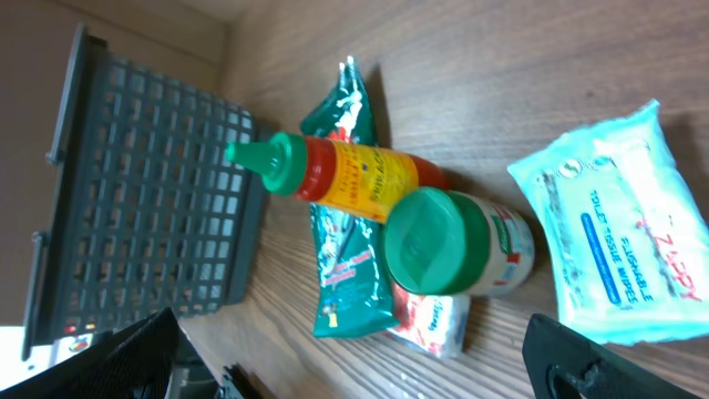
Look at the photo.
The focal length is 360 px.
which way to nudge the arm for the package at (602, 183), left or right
Right, judging by the image.

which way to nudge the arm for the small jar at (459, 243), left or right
Right, judging by the image.

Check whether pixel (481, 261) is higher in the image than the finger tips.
Yes.

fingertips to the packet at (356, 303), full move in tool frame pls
Measured from the fingertips in the gripper frame, the packet at (356, 303) lies 3 mm to the right, 151 mm down and 186 mm forward.

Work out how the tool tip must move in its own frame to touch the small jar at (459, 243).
Shift 59 mm to the right, 34 mm down and 99 mm forward.

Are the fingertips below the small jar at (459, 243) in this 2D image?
Yes.

